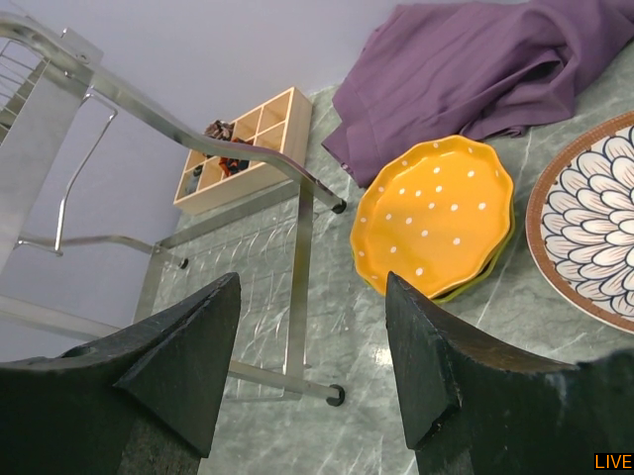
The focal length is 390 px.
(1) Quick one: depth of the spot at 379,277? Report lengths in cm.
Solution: Maybe 44.5 cm.
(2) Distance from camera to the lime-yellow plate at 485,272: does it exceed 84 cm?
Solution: Nope.
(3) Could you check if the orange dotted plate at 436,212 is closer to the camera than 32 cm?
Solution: Nope.
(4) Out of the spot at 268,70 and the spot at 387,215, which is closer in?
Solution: The spot at 387,215 is nearer the lens.
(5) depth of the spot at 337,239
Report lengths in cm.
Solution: Roughly 54.9 cm.
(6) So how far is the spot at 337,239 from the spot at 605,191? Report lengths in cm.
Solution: They're about 31.4 cm apart.
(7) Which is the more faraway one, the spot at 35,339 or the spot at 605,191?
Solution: The spot at 35,339 is further away.
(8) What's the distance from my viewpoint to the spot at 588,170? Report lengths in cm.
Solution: 35.4 cm or so.
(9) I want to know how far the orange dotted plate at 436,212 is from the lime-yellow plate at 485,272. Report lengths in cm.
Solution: 9.0 cm or so.
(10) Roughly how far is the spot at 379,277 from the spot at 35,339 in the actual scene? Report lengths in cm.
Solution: Just about 64.4 cm.
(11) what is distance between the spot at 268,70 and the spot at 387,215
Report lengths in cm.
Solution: ~43.0 cm
